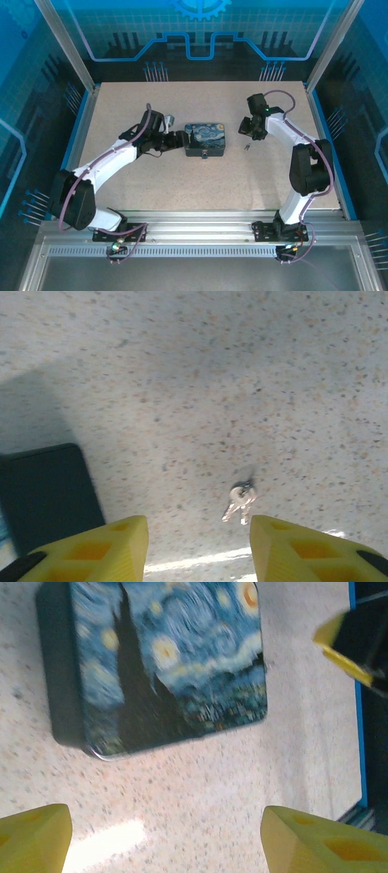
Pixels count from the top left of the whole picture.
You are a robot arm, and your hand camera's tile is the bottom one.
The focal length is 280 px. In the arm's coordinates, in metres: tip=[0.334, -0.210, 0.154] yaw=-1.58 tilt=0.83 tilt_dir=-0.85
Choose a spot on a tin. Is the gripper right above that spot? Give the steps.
Tin: at (161, 654)
Spot straight below the gripper: (46, 771)
Gap right in the image ≈ 0.049 m
Gap up in the image ≈ 0.079 m
Image right, in the arm's axes = (cos(yaw), sin(yaw)) = (cos(-1.58), sin(-1.58)) = (-0.009, -1.000)
Image up, in the arm's axes = (-sin(yaw), cos(yaw)) = (1.000, -0.009)
Move = gap right × image right + gap up × image up = 0.049 × (-0.009, -1.000) + 0.079 × (1.000, -0.009) = (0.079, -0.050) m
New position = tip + move = (0.334, -0.210) + (0.079, -0.050) = (0.413, -0.260) m
Distance to move = √(0.079² + (-0.050)²) = 0.093 m
Lined up (within 0.02 m)? 0.093 ≥ 0.02, so no
